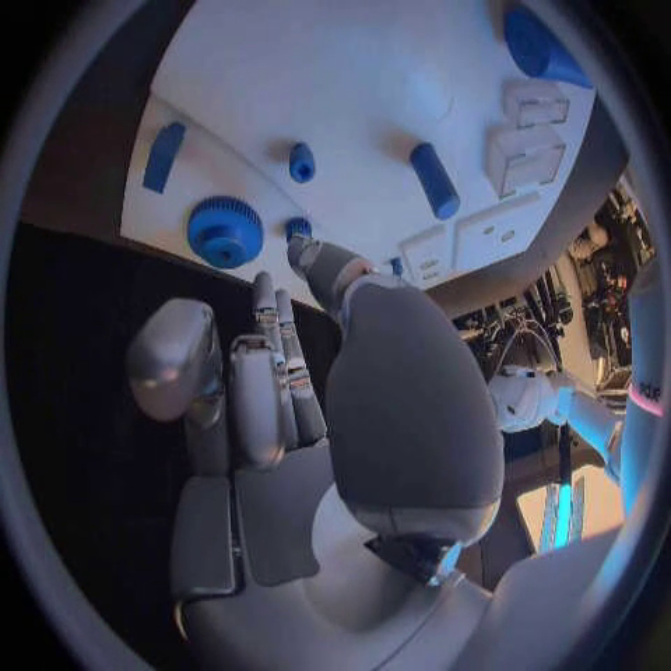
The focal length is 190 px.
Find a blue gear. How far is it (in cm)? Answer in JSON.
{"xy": [222, 231], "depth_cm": 11.0}
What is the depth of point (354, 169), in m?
0.096
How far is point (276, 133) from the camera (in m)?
0.069
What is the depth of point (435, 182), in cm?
7.9
